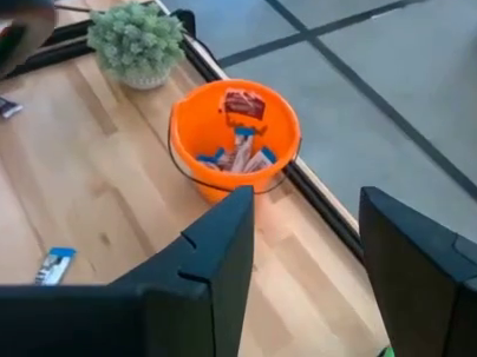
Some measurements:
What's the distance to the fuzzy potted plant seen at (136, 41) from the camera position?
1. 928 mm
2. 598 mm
2.
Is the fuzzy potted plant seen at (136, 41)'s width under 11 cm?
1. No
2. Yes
1.
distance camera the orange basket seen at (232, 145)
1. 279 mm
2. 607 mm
2.
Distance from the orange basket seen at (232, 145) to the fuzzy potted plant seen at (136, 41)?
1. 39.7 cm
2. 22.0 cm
2.
